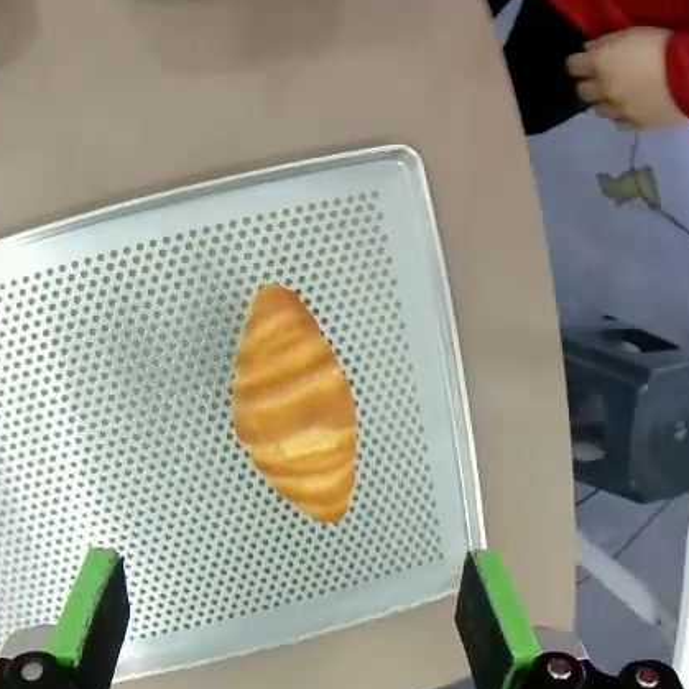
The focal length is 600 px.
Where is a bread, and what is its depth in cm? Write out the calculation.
Pixel: (295, 405)
Endpoints: (295, 293), (295, 504)
Size in the image = 504 − 293 = 211 px
Physical size ≈ 12.3 cm
Distance from the camera = focal length × physical size / size in the image = 600 × 12.3 / 211 = 35.0 cm
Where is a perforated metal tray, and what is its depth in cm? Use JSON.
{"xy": [35, 382], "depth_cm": 34.8}
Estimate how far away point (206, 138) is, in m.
0.33
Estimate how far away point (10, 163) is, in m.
0.32
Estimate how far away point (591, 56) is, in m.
0.40
